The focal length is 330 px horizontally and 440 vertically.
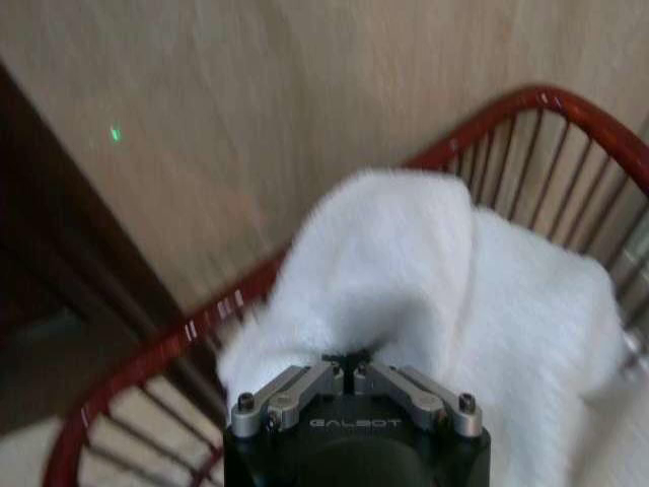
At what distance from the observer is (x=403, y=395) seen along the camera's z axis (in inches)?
5.61

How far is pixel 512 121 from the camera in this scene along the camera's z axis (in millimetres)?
258
